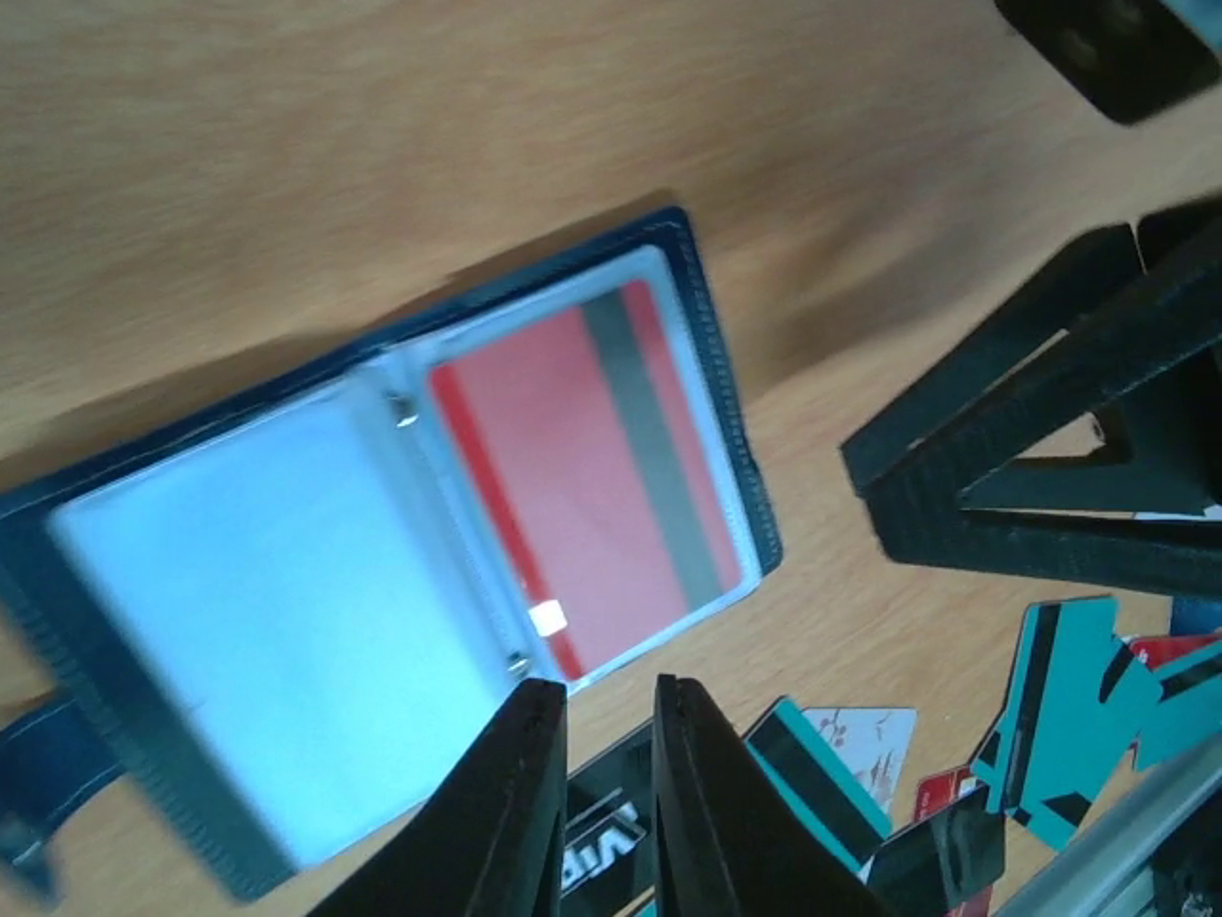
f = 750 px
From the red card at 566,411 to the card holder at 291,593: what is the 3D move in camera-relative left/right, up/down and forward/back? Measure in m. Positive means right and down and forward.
-0.053, 0.037, -0.020
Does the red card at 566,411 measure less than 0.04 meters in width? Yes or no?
No
